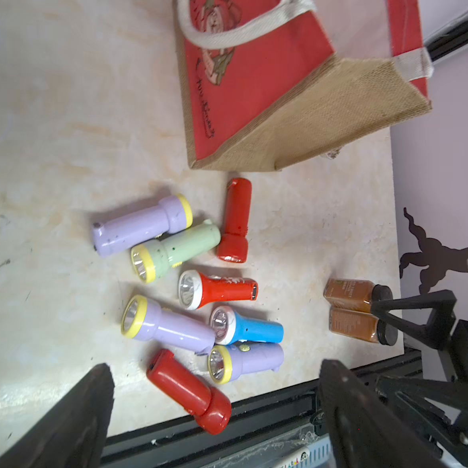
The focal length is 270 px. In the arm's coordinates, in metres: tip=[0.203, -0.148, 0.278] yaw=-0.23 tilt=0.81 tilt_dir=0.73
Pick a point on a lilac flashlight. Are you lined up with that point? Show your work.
Lilac flashlight: pixel (140, 226)
Where the gripper would land if lowered vertically: (101, 308)
Offset right in the image ≈ 0.033 m
Offset up in the image ≈ 0.091 m
Image right, in the arm's axes = (cos(yaw), sin(yaw)) = (cos(-0.23), sin(-0.23)) = (0.974, -0.228)
Image up, in the arm's axes = (-sin(yaw), cos(yaw)) = (0.228, 0.974)
Move = offset right × image right + offset up × image up = 0.033 × (0.974, -0.228) + 0.091 × (0.228, 0.974) = (0.053, 0.081) m
Target = tip + move = (0.203, -0.148) + (0.053, 0.081) = (0.256, -0.067) m
Length of the move = √(0.053² + 0.081²) = 0.097 m
Lined up (within 0.02 m)? 0.097 ≥ 0.02, so no
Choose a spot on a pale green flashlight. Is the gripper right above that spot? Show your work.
Pale green flashlight: pixel (156, 256)
Where the gripper would land if lowered vertically: (101, 308)
Offset right in the image ≈ 0.051 m
Offset up in the image ≈ 0.057 m
Image right, in the arm's axes = (cos(yaw), sin(yaw)) = (cos(-0.23), sin(-0.23)) = (0.974, -0.228)
Image up, in the arm's axes = (-sin(yaw), cos(yaw)) = (0.228, 0.974)
Move = offset right × image right + offset up × image up = 0.051 × (0.974, -0.228) + 0.057 × (0.228, 0.974) = (0.063, 0.044) m
Target = tip + move = (0.203, -0.148) + (0.063, 0.044) = (0.266, -0.104) m
Length of the move = √(0.063² + 0.044²) = 0.077 m
Lined up (within 0.02 m)? 0.077 ≥ 0.02, so no
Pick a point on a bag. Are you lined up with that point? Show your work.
Bag: pixel (291, 85)
Where the gripper would land if lowered vertically: (101, 308)
Offset right in the image ≈ 0.121 m
Offset up in the image ≈ 0.195 m
Image right, in the arm's axes = (cos(yaw), sin(yaw)) = (cos(-0.23), sin(-0.23)) = (0.974, -0.228)
Image up, in the arm's axes = (-sin(yaw), cos(yaw)) = (0.228, 0.974)
Move = offset right × image right + offset up × image up = 0.121 × (0.974, -0.228) + 0.195 × (0.228, 0.974) = (0.162, 0.162) m
Target = tip + move = (0.203, -0.148) + (0.162, 0.162) = (0.365, 0.014) m
Length of the move = √(0.162² + 0.162²) = 0.229 m
Lined up (within 0.02 m)? 0.229 ≥ 0.02, so no
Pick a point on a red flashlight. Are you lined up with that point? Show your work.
Red flashlight: pixel (204, 402)
Where the gripper would land if lowered vertically: (101, 308)
Offset right in the image ≈ 0.125 m
Offset up in the image ≈ -0.112 m
Image right, in the arm's axes = (cos(yaw), sin(yaw)) = (cos(-0.23), sin(-0.23)) = (0.974, -0.228)
Image up, in the arm's axes = (-sin(yaw), cos(yaw)) = (0.228, 0.974)
Move = offset right × image right + offset up × image up = 0.125 × (0.974, -0.228) + (-0.112) × (0.228, 0.974) = (0.096, -0.138) m
Target = tip + move = (0.203, -0.148) + (0.096, -0.138) = (0.299, -0.286) m
Length of the move = √(0.096² + (-0.138)²) = 0.168 m
Lined up (within 0.02 m)? 0.168 ≥ 0.02, so no
